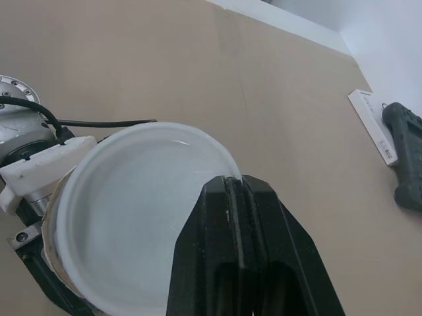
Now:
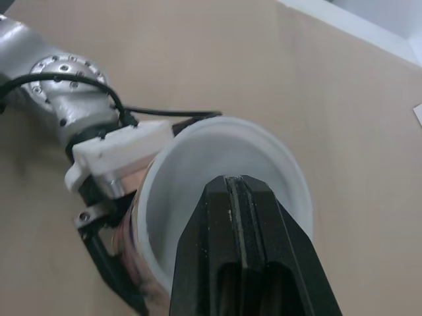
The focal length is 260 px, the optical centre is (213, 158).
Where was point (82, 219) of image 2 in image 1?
[20, 240]
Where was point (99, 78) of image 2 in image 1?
[28, 96]
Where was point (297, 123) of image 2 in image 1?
[241, 120]
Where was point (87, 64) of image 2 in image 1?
[14, 83]
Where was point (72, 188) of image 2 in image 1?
[7, 210]
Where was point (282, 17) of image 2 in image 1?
[221, 19]
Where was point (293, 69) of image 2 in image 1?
[234, 69]
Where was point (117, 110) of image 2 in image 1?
[51, 126]
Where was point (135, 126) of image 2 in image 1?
[61, 144]
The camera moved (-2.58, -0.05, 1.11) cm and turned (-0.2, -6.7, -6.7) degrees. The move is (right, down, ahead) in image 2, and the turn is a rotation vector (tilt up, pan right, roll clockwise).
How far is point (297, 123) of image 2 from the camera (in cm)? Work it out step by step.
In image 1: (241, 120)
Lens distortion: small
Corrected for the turn = (241, 120) rotated by (0.2, 6.7, 6.7) degrees = (277, 124)
Disparity in x = 277 - 297 = -20 px
Pixels from centre = 277 - 213 = 64 px
Depth = (focal length · move right - pixels from centre · move ahead) / disparity = (260 · (-2.58) - 64 · 1.11) / (-20) = (-670.8 - 71.04) / (-20) = -741.84 / (-20) = 37.1 cm
